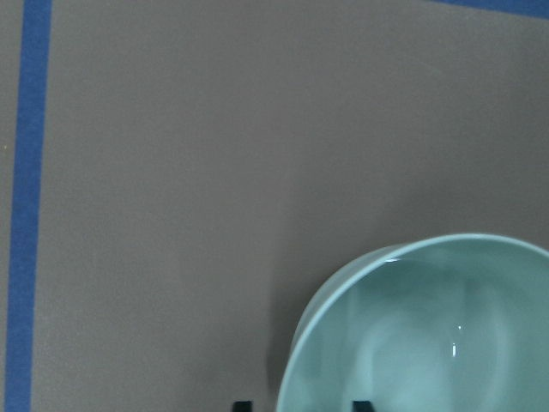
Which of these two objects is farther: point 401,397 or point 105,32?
point 401,397

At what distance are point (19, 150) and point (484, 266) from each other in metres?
0.19

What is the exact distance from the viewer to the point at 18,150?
0.15 meters

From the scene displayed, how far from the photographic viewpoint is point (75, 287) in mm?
160

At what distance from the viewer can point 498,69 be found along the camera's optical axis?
0.17 metres

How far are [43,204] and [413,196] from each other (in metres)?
0.15

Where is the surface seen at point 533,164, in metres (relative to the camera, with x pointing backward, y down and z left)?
(-0.176, -0.019, -0.114)

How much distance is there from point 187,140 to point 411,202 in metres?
0.10

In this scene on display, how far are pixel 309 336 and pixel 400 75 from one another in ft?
0.38

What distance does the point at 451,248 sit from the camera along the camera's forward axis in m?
0.16

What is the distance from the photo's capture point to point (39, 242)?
6.20 inches

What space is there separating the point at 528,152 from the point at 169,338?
6.89 inches

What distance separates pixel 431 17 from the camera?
165 millimetres

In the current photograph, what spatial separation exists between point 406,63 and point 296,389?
0.14 m

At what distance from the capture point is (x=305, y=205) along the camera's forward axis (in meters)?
0.17

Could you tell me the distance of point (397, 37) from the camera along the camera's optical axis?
16.4cm

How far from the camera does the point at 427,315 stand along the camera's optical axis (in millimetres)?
173

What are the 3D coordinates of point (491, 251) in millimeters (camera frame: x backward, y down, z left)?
(-161, 18, -88)

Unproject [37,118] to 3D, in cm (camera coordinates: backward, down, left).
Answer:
(-15.3, -3.4, 9.2)
